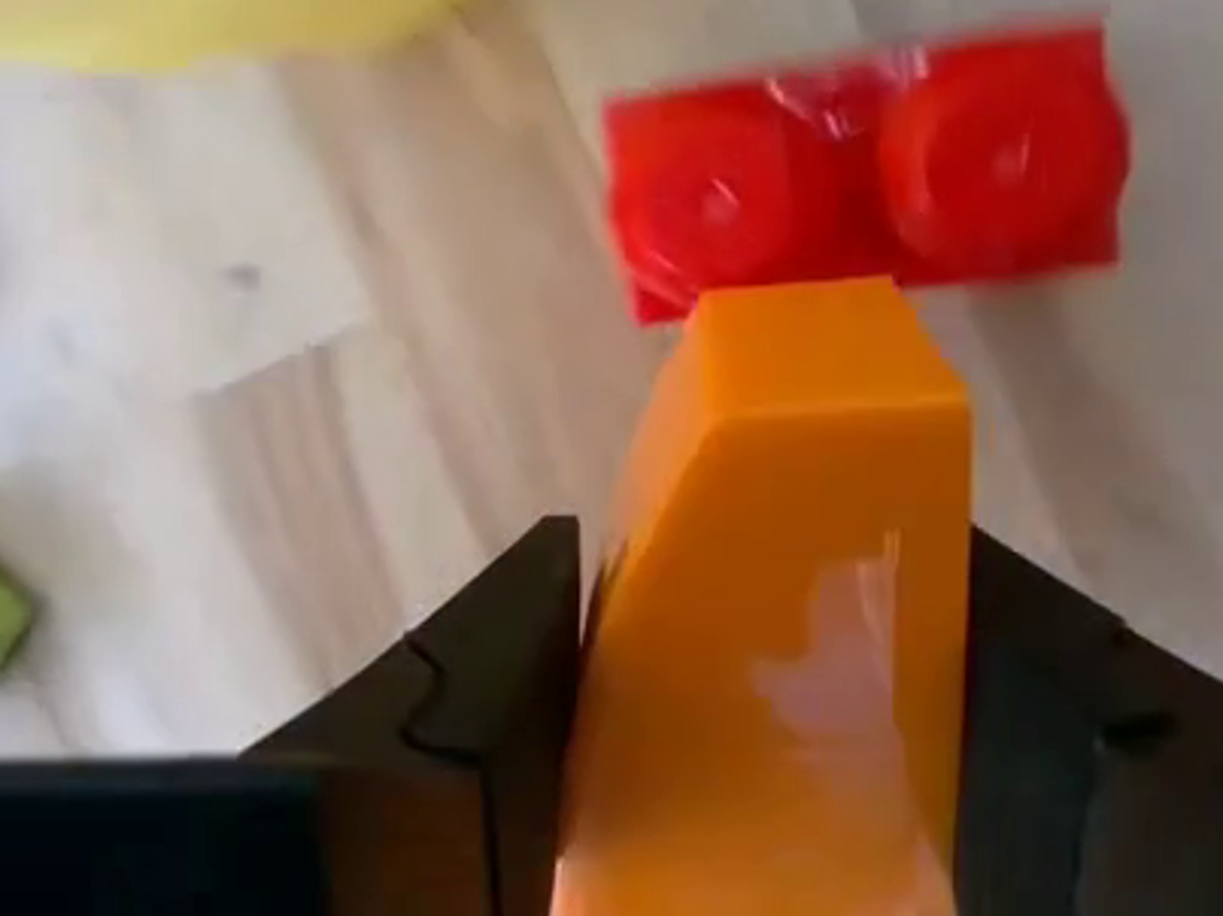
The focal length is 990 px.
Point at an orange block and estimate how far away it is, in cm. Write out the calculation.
Location: (763, 777)
Endpoints: (602, 591), (965, 610)
Size in pixels = sqrt((965 - 602)**2 + (610 - 591)**2) = 363 px
Physical size ~ 2.9 cm
Distance from the camera = focal length * physical size / size in pixels = 990 * 2.9 / 363 = 7.9 cm
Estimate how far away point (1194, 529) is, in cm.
14.5
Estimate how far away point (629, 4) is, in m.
0.146
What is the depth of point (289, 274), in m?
0.165
